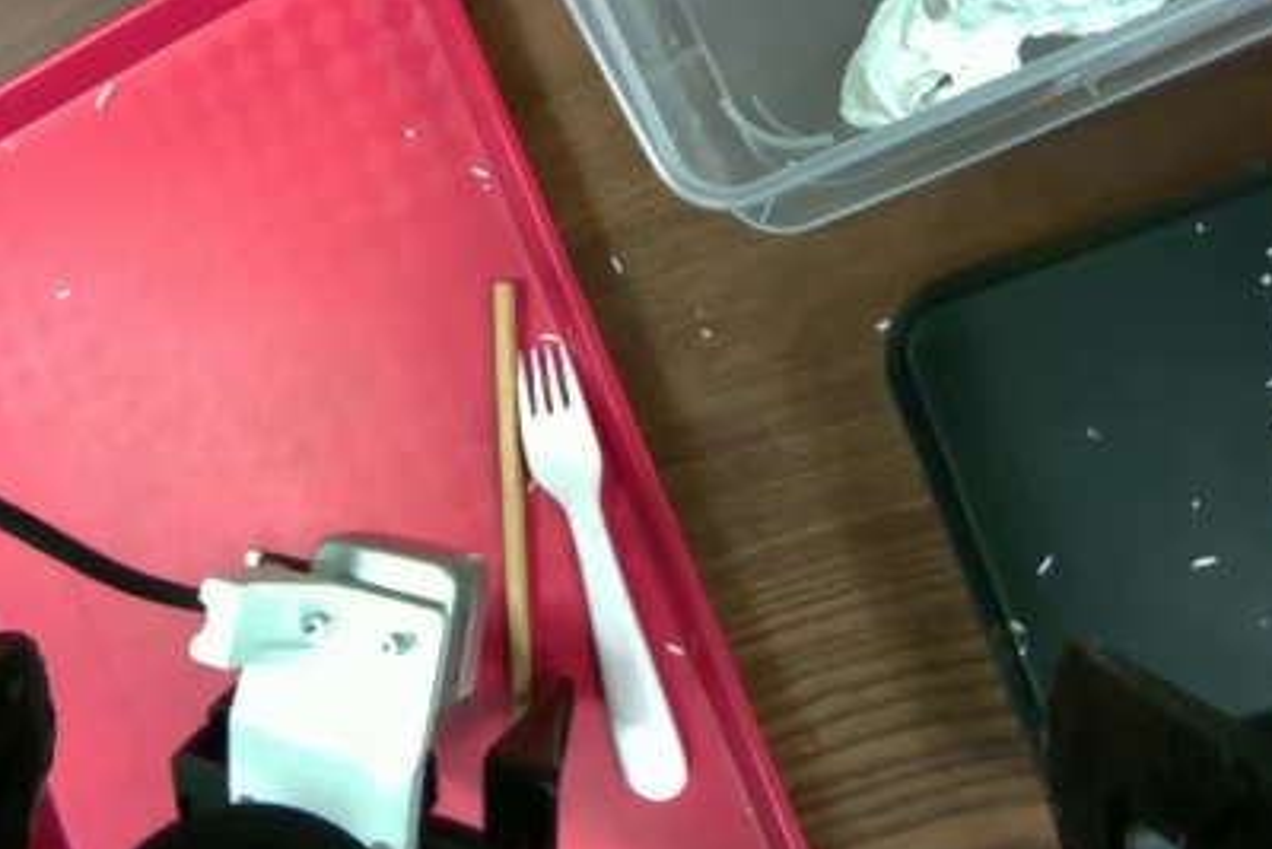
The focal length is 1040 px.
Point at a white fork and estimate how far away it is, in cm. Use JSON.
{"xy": [564, 456], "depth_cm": 35.2}
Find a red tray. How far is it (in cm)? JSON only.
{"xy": [160, 265], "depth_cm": 40.0}
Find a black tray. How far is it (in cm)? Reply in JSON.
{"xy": [1085, 357], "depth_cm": 32.0}
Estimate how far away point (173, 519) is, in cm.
40.1
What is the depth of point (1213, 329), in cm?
31.1
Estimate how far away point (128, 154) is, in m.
0.403
